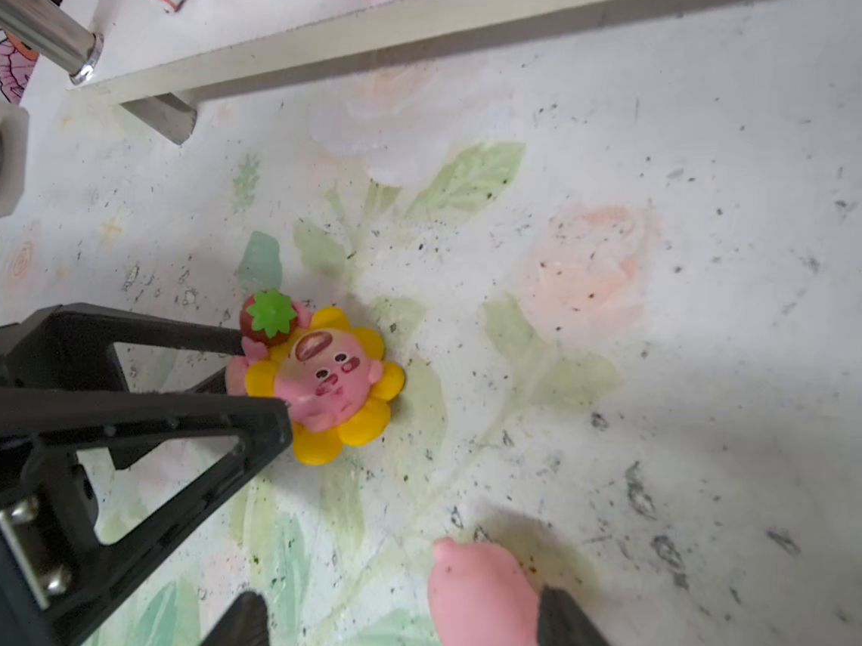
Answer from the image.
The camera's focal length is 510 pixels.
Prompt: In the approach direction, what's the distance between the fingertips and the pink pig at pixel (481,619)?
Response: About 2.7 cm

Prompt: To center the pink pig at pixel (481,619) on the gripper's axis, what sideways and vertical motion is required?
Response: 2.3 cm to the right; 3.8 cm down

